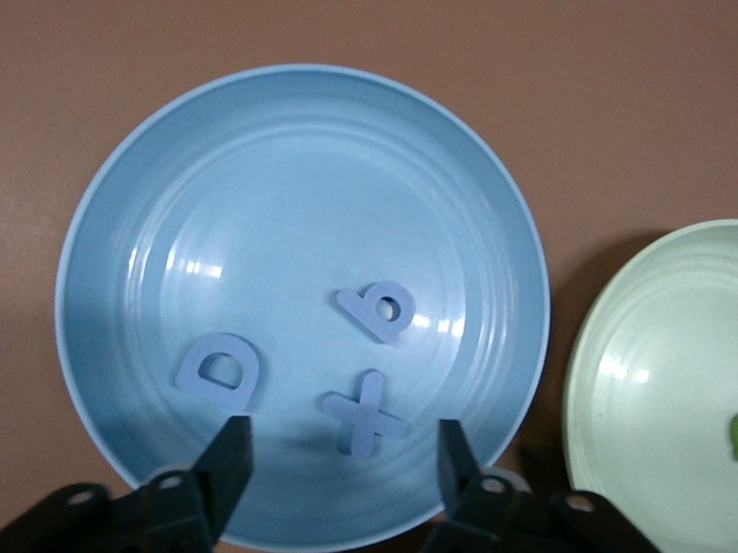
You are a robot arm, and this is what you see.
### Distance of the point at x=319, y=195 from the lens?
20.6 cm

### Checking: how far is the point at x=356, y=242 from the point at x=319, y=195?
2.8 cm

### Along the viewing direction, how far away is the blue plate at x=127, y=220?
18.2 cm

